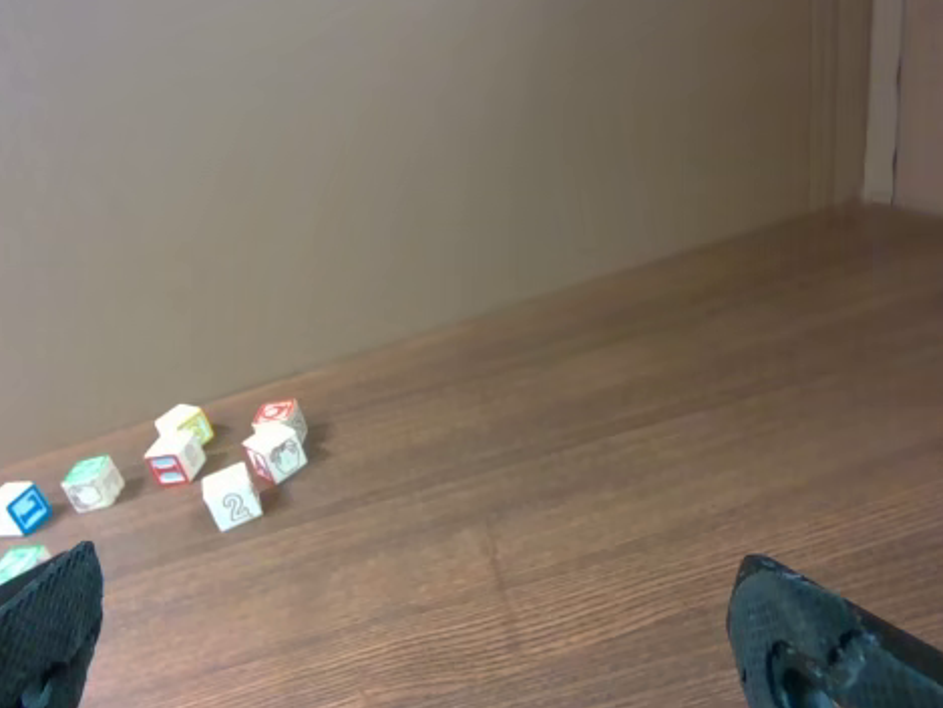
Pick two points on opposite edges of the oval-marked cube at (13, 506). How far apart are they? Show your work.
Actual size: about 4.3 cm
Edges: (0, 487), (31, 532)
Size in the image = sqrt((31 - 0)^2 + (532 - 487)^2) = 55 px
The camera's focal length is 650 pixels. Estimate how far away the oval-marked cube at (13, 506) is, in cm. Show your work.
Distance from the camera = focal length * actual size / size in the image = 650 * 4.3 / 55 = 50.8 cm
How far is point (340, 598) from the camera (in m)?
0.355
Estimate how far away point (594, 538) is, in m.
0.345
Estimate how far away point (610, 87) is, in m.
0.573
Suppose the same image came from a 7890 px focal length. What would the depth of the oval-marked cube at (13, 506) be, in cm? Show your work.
Distance from the camera = focal length * actual size / size in the image = 7890 * 4.3 / 55 = 616.9 cm
